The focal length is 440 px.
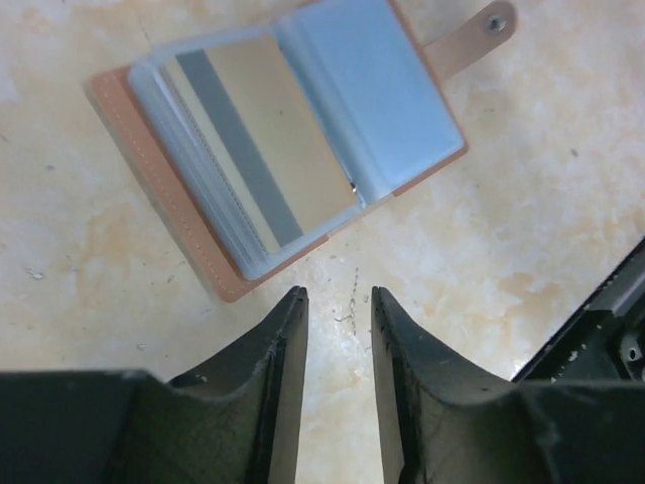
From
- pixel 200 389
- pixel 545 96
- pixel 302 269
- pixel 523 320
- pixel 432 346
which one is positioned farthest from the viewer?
pixel 545 96

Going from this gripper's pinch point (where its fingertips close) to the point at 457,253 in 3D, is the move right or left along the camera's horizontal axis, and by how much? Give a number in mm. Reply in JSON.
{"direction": "right", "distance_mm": 70}

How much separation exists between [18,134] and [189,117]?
6.2 centimetres

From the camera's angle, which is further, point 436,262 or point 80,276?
point 436,262

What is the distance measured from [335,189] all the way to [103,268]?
0.331ft

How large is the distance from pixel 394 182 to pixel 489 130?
0.283 ft

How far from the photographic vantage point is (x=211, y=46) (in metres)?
0.18

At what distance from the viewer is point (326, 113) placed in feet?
0.67

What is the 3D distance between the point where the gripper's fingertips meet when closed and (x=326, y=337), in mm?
62

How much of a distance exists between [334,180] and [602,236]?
211mm

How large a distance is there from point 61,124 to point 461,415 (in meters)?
0.18

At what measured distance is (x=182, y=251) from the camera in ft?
0.60

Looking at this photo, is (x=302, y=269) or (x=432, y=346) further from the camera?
(x=302, y=269)

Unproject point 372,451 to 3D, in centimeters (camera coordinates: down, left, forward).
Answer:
(10.1, -2.4, 20.9)

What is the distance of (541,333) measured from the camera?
0.856ft

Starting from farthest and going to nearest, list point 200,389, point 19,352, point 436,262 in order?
point 436,262
point 19,352
point 200,389

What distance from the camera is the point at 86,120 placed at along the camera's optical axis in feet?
0.57

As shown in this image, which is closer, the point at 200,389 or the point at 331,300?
the point at 200,389

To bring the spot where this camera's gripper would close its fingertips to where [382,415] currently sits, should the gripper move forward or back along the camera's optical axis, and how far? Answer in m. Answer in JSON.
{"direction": "back", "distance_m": 0.042}

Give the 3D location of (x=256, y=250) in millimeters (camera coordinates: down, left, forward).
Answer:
(3, 26, 177)

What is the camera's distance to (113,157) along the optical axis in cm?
17.6

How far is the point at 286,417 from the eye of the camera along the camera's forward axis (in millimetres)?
90

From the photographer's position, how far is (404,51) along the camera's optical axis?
0.729 feet

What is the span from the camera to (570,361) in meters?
0.27

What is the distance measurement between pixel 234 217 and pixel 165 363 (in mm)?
65

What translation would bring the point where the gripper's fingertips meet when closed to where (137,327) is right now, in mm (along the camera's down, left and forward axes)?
(14, 79, 25)

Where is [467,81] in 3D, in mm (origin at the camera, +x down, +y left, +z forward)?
(-96, -86, 255)
